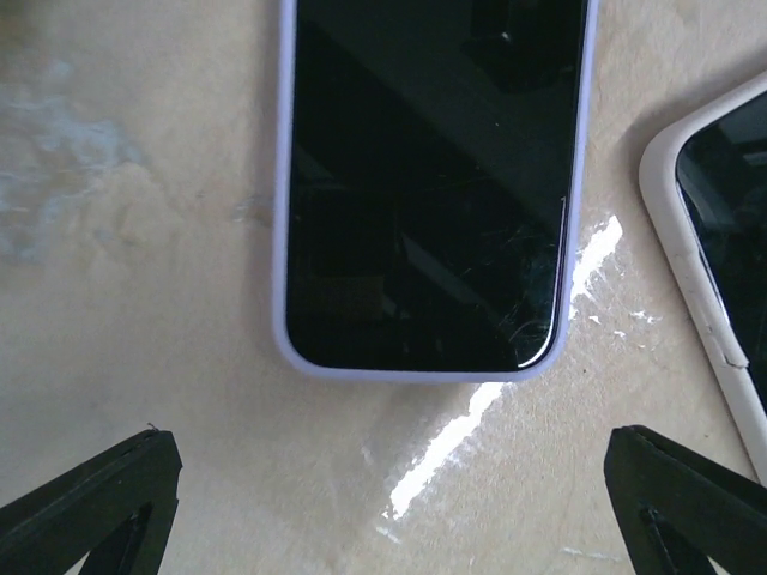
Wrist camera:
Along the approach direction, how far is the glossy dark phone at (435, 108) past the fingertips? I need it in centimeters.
About 5.0 cm along the axis.
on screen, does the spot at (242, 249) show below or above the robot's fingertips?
The spot at (242, 249) appears above the robot's fingertips in the camera image.
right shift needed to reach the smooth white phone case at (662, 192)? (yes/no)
Yes.
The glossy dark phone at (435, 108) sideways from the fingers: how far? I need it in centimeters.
1.0 cm to the right or so.
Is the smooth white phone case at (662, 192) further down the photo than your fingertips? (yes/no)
No.
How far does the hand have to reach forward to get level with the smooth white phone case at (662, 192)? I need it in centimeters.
I'd say 5.4 cm.
